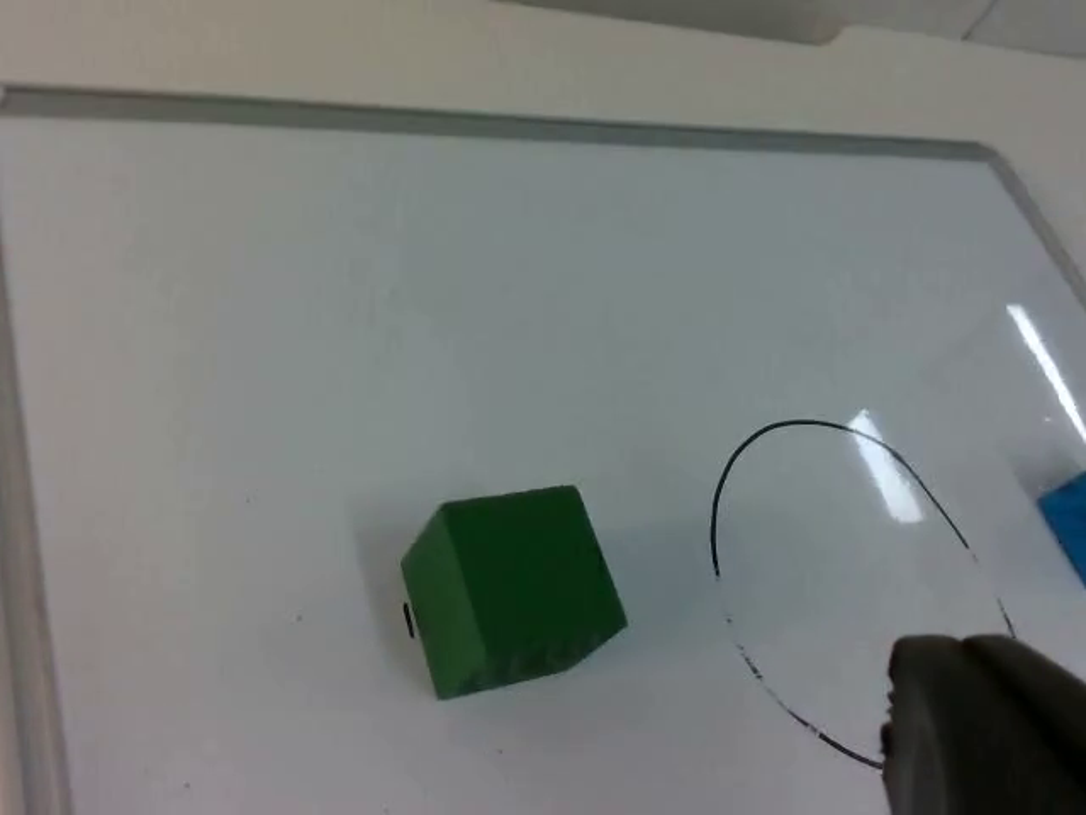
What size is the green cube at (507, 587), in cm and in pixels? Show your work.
Real size: about 6.1 cm
Edge pixels: (485, 498), (530, 679)
Size in the image = sqrt((530 - 485)^2 + (679 - 498)^2) = 187 px
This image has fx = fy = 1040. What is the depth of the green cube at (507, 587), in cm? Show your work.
Distance from the camera = focal length * real size / size in the image = 1040 * 6.1 / 187 = 33.9 cm
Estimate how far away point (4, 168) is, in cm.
38.9
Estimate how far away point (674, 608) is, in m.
0.40
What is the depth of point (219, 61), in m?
0.46
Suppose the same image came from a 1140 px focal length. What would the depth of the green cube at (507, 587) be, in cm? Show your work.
Distance from the camera = focal length * real size / size in the image = 1140 * 6.1 / 187 = 37.2 cm
